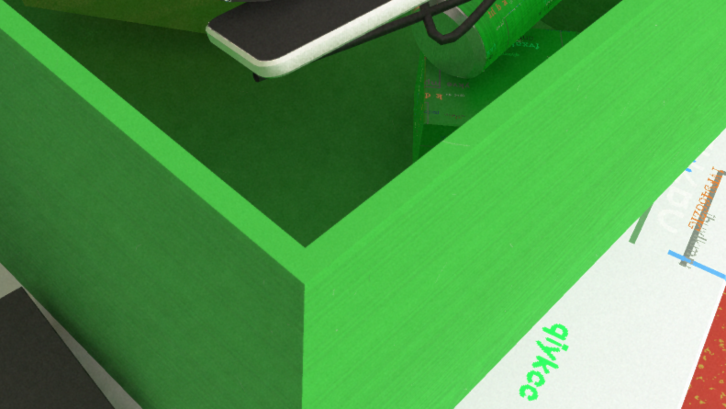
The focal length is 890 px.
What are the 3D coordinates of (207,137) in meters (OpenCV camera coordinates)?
(-0.096, -0.042, 0.550)

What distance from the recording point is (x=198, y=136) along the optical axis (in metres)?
0.55

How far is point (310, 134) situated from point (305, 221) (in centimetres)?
6.9

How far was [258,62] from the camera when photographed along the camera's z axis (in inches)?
14.49

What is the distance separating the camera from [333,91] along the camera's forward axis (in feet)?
1.92

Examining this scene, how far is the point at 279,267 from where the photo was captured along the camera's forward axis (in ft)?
0.75

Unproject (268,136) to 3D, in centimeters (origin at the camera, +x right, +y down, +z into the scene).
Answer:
(-5.9, -4.2, 55.4)

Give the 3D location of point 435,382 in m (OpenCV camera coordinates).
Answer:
(0.032, 0.078, 0.386)

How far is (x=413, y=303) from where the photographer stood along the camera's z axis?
299 millimetres

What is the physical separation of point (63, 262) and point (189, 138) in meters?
0.18

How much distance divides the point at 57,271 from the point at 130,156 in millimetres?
166

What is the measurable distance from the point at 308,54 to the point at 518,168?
114mm

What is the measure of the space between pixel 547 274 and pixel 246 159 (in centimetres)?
20.4

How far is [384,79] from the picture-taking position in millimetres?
595

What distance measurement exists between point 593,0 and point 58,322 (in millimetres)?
399

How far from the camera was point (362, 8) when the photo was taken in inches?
15.04

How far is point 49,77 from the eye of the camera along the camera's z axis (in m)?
0.27

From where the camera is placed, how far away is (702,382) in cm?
123.8
